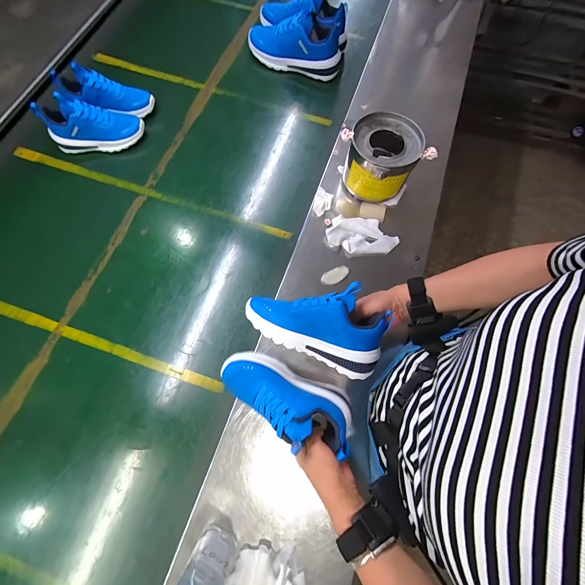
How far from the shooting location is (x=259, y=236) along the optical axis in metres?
0.638

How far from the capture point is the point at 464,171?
4.901 ft

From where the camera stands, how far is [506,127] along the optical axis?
1.506 m

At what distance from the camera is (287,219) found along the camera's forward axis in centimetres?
64.4

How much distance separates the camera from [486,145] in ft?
4.951

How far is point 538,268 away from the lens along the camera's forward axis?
334 mm

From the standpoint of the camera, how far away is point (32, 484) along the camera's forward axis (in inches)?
18.39

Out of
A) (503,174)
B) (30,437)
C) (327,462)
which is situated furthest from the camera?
(503,174)

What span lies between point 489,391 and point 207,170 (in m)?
0.684

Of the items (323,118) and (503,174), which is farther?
(503,174)

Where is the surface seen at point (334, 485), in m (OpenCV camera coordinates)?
(0.050, 0.230, 0.341)

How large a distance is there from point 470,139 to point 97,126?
66.33 inches

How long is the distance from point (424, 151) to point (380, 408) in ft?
1.529

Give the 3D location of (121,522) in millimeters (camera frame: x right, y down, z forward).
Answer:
(-276, 370, 462)

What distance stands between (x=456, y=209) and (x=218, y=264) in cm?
133.0

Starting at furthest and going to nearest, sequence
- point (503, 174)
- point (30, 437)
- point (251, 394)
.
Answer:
point (503, 174) → point (30, 437) → point (251, 394)

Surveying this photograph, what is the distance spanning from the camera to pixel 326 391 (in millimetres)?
431

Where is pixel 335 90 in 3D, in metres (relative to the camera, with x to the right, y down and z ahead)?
(0.117, -0.550, 0.780)

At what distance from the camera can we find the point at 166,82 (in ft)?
2.455

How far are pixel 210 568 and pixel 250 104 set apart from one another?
928 mm

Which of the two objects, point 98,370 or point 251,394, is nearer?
point 251,394

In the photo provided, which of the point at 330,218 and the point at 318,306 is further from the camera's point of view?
the point at 330,218

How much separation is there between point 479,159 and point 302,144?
1279 millimetres
